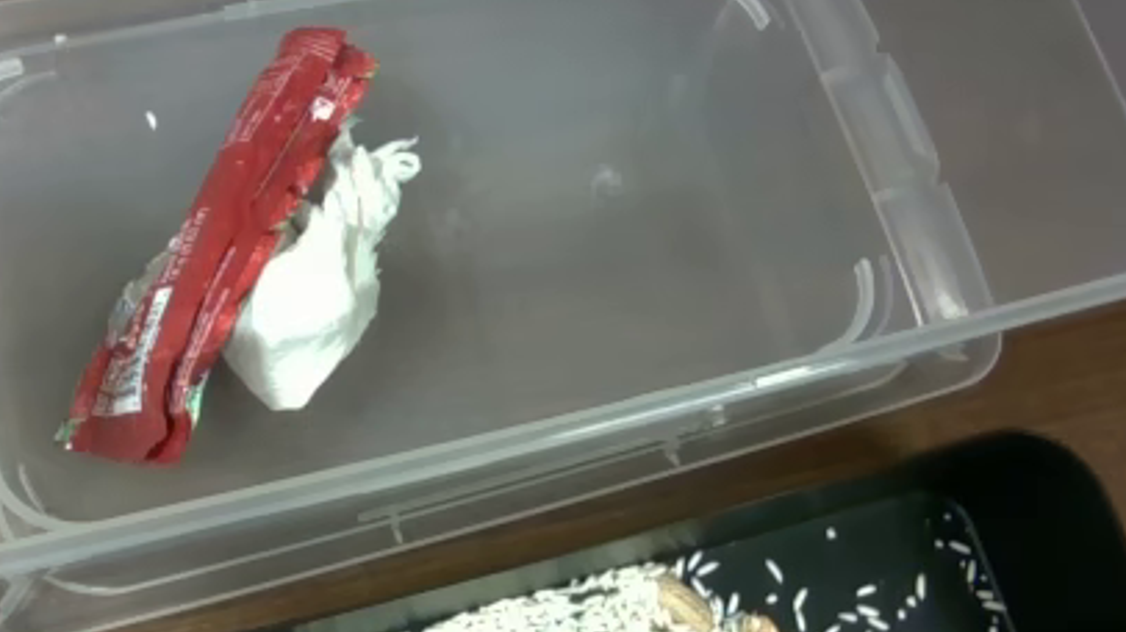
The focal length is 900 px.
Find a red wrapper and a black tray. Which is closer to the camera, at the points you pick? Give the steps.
Red wrapper: pixel (134, 408), depth: about 20.8 cm
Black tray: pixel (991, 508), depth: about 26.2 cm
Comparison: 20.8 < 26.2
Closer: red wrapper
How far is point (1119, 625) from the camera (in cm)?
23.5
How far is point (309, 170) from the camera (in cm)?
23.5
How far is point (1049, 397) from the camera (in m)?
0.285
